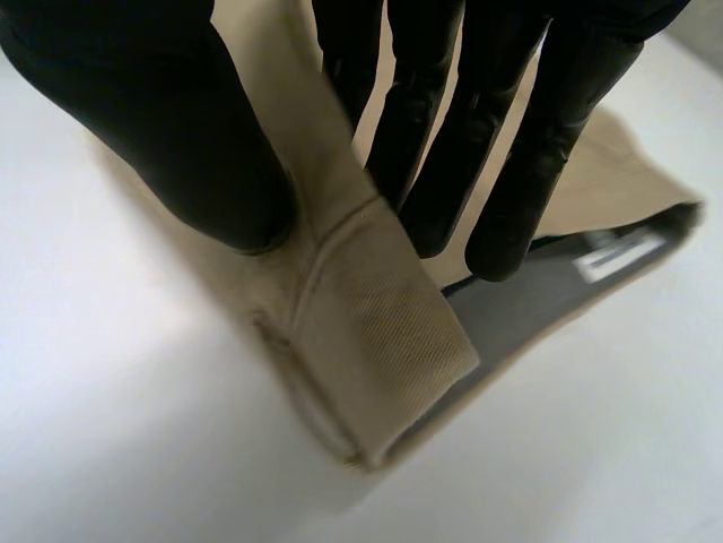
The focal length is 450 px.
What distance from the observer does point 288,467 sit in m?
0.181

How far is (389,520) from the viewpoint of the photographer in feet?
0.583

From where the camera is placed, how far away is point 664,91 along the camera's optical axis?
47.6 cm

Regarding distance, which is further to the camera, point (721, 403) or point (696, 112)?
point (696, 112)

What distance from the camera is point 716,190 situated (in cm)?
37.8

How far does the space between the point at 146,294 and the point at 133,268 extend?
0.016m

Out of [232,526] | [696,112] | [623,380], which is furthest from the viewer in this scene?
[696,112]

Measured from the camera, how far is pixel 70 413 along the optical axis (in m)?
0.174

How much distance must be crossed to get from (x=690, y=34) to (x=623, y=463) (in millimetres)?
631

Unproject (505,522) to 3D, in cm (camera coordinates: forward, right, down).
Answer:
(18.5, 6.2, 10.7)

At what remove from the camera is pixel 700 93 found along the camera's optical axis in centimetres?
51.1

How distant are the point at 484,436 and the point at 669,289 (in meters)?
0.166

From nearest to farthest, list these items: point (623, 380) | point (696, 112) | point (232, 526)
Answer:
point (232, 526)
point (623, 380)
point (696, 112)

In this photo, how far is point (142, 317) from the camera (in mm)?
198

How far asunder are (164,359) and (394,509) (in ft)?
0.379

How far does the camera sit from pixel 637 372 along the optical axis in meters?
0.236

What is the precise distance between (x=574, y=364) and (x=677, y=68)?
0.507 meters

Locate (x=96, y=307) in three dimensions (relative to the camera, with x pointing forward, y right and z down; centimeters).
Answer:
(19.6, -11.6, 1.7)

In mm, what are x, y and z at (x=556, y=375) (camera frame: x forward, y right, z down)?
(225, 101, 54)

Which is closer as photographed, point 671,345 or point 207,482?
point 207,482

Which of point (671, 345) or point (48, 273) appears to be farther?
point (671, 345)

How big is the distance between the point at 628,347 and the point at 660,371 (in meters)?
0.021

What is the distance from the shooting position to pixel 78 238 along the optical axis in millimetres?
211
